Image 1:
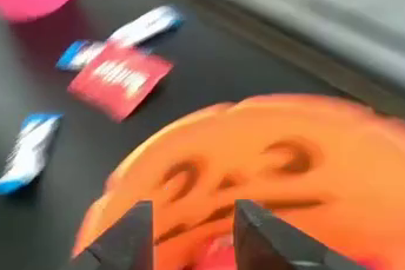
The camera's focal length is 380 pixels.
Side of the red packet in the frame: left.
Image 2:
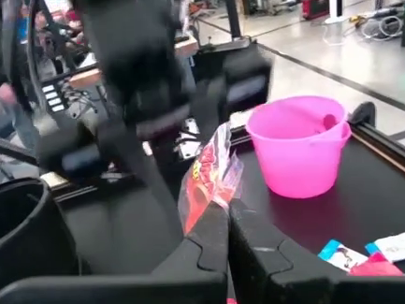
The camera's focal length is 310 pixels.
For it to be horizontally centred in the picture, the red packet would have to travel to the left.
